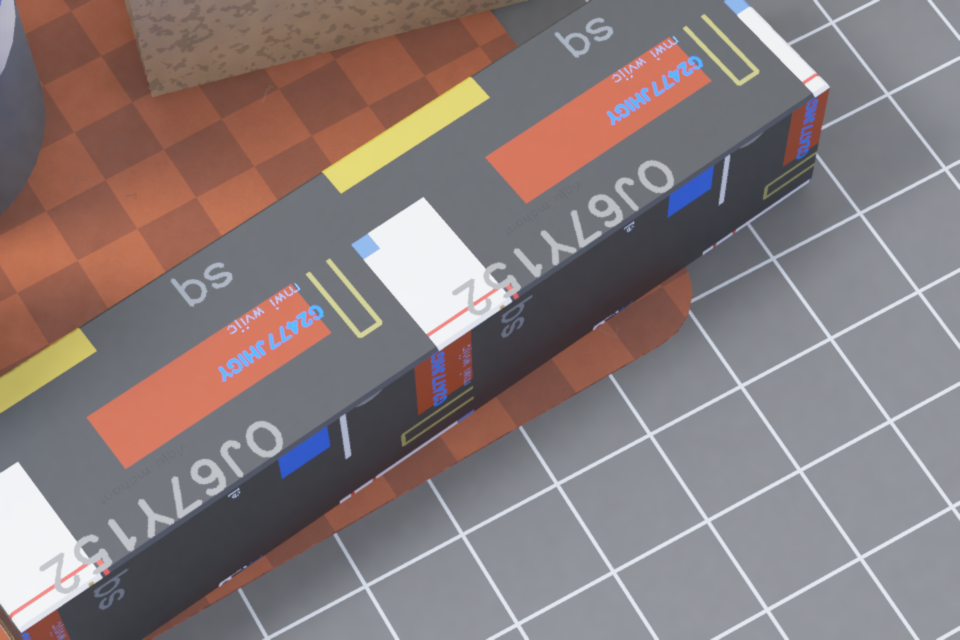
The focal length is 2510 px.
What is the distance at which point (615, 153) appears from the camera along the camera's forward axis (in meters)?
0.526

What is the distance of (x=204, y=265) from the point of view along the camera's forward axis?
0.515m

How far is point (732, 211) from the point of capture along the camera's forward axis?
551 mm

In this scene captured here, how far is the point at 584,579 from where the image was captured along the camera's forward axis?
525 mm

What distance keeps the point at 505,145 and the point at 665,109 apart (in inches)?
1.38

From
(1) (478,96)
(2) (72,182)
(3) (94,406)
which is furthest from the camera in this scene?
(2) (72,182)

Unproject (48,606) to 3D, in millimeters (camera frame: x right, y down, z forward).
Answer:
(-83, 55, 480)

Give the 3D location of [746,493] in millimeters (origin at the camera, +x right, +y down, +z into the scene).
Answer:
(57, 37, 534)

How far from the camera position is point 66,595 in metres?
0.481

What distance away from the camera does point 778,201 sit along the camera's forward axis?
1.852ft

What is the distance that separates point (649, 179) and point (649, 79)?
0.081 ft

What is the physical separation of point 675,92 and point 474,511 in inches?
3.89

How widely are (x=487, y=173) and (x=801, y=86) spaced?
0.070m

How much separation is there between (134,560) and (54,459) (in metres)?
0.027

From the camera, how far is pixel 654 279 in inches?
21.71

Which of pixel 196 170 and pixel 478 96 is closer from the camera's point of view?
pixel 478 96

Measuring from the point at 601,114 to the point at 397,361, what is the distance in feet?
0.236

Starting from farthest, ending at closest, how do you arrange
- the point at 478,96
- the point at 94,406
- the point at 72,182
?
the point at 72,182 → the point at 478,96 → the point at 94,406

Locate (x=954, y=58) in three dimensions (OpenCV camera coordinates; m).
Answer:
(0.111, -0.061, 0.584)

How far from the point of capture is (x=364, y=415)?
506 mm

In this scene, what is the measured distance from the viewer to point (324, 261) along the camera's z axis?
1.688ft

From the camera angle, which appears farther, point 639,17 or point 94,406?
point 639,17

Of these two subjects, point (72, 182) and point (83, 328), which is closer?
point (83, 328)
